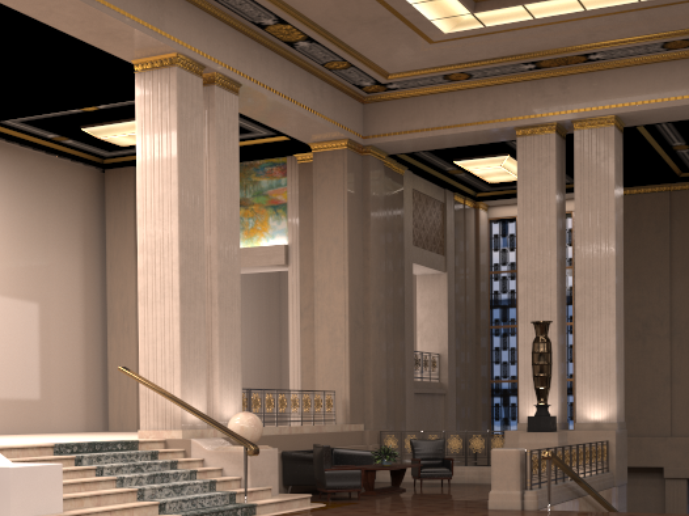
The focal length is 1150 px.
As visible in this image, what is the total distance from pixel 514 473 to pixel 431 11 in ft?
23.6

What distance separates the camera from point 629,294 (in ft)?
87.6

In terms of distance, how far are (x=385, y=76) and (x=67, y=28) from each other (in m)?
7.14

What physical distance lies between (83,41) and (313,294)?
7.98 m

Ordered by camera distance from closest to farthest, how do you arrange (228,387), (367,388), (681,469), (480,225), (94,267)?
1. (228,387)
2. (367,388)
3. (94,267)
4. (681,469)
5. (480,225)

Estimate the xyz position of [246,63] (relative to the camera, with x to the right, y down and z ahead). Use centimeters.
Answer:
(-151, -294, 1830)

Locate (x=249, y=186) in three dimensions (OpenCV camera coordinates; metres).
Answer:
(-1.90, -1.40, 23.48)

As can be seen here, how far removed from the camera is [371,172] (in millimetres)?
22391

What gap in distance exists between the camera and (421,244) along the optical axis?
25289mm

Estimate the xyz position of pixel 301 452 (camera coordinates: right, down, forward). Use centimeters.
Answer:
(-67, 308, 1813)

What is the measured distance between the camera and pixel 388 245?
917 inches

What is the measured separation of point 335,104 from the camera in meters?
21.3

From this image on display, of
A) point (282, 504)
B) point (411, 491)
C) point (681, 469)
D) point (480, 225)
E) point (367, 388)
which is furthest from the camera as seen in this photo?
point (480, 225)

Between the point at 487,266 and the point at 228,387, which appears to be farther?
the point at 487,266

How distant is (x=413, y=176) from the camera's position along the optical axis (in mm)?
25026

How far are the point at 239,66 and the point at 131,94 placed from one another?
6.14ft

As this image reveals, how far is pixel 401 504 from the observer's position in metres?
16.0

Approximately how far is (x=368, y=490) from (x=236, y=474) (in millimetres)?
3171

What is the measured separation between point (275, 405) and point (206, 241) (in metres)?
3.24

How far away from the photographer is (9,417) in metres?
21.0

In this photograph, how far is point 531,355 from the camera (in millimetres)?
20615

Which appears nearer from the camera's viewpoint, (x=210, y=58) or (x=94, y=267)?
(x=210, y=58)
